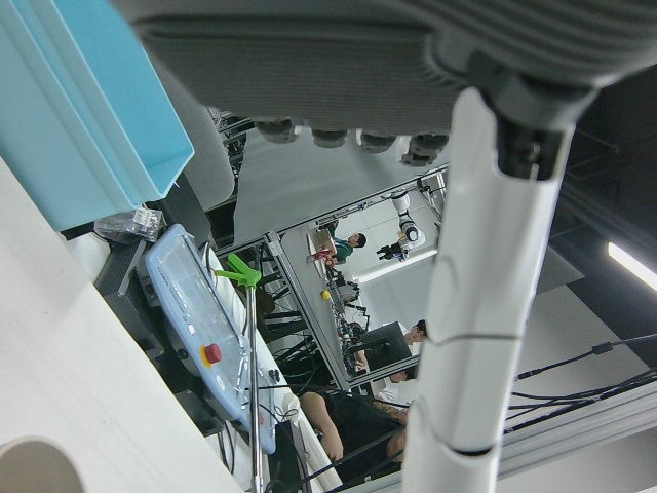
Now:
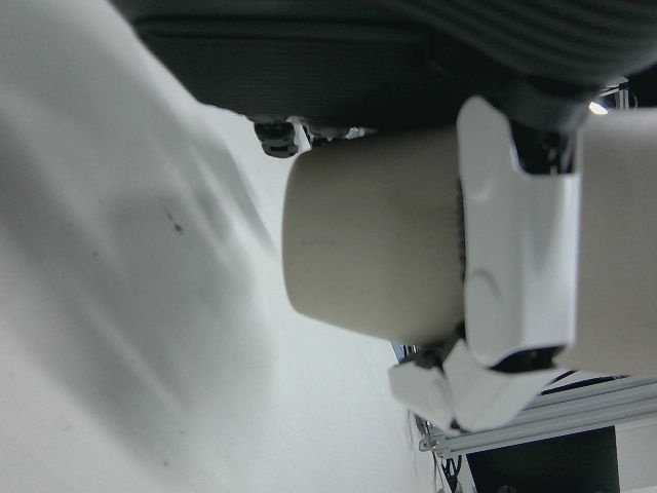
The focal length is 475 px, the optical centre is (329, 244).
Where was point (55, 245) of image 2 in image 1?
out of view
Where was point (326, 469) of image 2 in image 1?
out of view
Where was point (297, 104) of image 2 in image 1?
on the gripper
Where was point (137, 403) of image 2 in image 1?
out of view
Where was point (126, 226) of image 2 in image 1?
out of view
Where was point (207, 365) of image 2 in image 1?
out of view
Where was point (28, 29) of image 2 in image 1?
out of view
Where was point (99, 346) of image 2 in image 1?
out of view
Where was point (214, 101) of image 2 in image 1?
on the gripper
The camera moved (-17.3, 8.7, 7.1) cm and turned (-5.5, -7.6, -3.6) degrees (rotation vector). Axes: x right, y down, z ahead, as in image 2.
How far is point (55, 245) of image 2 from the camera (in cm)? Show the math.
Same point in image 1: out of view, so can't triangulate
Depth: about 13.1 cm
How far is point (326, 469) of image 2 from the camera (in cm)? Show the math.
Same point in image 1: out of view, so can't triangulate
Depth: about 28.0 cm
